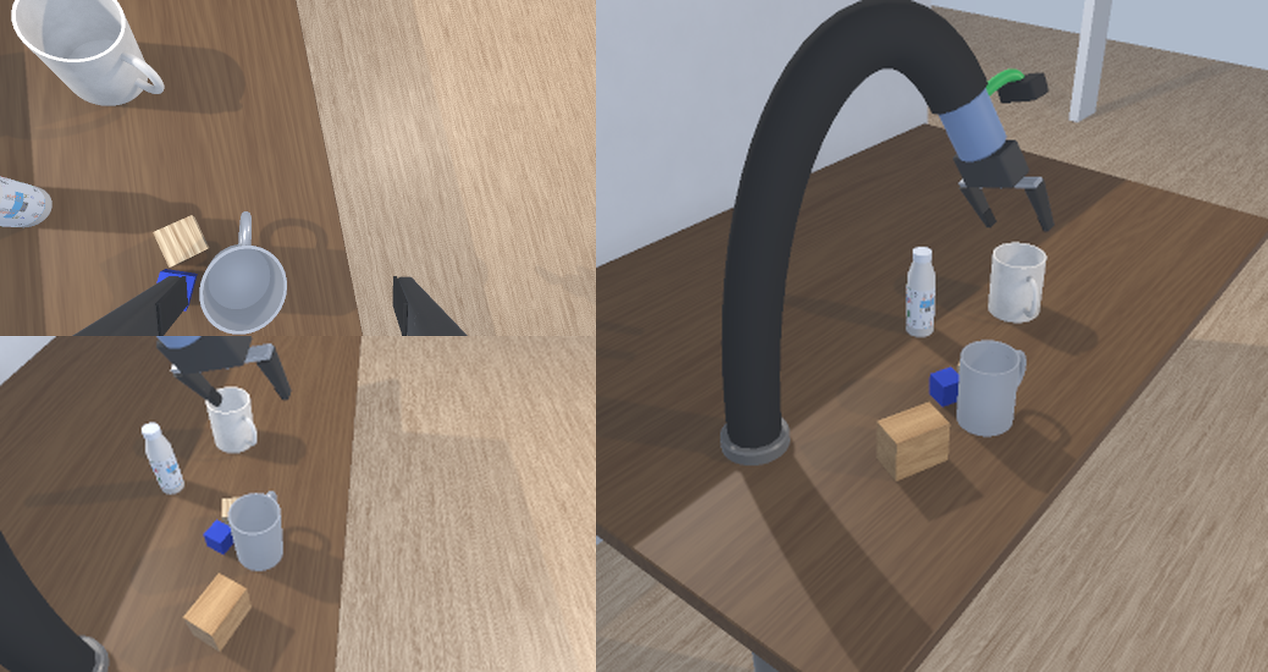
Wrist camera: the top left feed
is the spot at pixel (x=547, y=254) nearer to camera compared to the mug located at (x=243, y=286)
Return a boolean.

false

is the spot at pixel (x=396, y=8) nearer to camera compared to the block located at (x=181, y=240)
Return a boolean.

false

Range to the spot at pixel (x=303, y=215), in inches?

17.5 in

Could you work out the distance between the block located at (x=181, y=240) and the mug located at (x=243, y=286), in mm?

97 mm

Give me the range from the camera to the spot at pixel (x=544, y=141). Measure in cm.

135.9 cm

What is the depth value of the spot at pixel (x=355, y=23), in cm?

126.4 cm

